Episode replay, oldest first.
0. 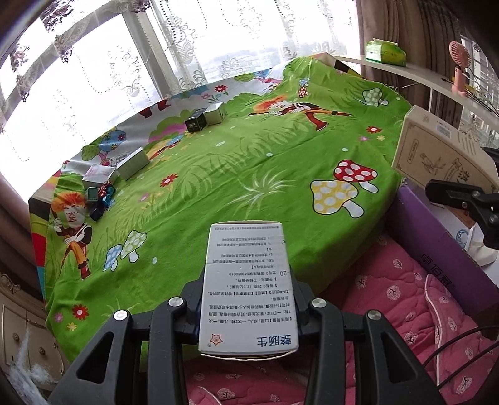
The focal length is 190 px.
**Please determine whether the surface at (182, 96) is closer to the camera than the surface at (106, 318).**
No

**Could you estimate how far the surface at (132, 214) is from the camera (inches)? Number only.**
11.9

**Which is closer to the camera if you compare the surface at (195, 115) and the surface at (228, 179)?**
surface at (228, 179)

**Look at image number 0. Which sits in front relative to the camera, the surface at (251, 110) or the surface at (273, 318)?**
surface at (273, 318)

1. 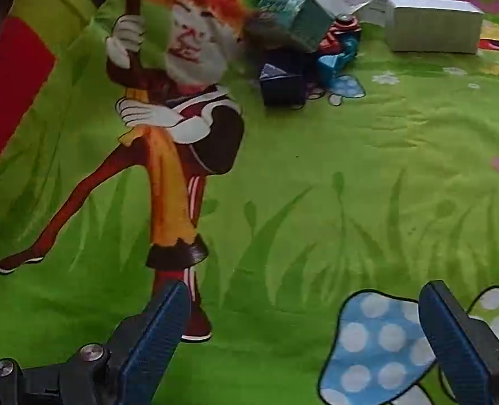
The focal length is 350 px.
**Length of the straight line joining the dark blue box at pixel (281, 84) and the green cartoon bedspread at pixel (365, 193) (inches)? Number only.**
3.7

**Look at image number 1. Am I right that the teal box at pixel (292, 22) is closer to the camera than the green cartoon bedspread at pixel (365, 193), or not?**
No

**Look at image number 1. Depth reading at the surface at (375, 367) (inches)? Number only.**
4.3

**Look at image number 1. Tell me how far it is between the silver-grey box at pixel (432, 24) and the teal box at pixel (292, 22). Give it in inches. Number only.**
5.3

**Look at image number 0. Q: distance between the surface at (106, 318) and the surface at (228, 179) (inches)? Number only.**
10.7

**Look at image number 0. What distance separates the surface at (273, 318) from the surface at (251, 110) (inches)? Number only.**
19.8

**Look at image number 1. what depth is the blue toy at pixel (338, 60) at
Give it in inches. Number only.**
9.1

